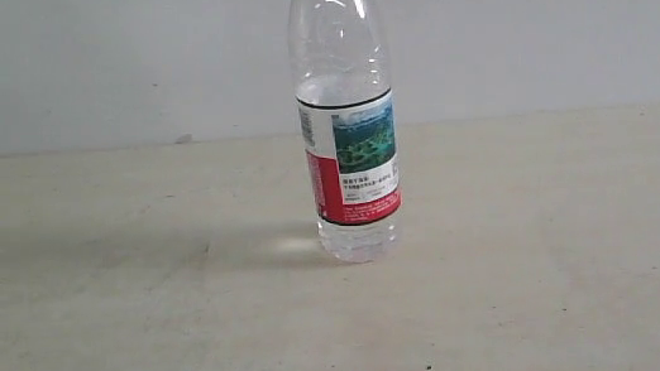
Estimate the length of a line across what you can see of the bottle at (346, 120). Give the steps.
Real size ≈ 6.3 cm
Edges: (301, 126), (392, 116)
Apparent size = √((392 − 301)² + (126 − 116)²) = 92 px
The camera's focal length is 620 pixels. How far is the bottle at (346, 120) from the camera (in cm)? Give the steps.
Distance from the camera = focal length × real size / apparent size = 620 × 6.3 / 92 = 42.5 cm
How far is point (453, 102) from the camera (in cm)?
66.2
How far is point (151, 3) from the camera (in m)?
0.595
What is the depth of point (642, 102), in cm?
66.8
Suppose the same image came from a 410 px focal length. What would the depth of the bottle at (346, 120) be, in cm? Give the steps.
Distance from the camera = focal length × real size / apparent size = 410 × 6.3 / 92 = 28.1 cm
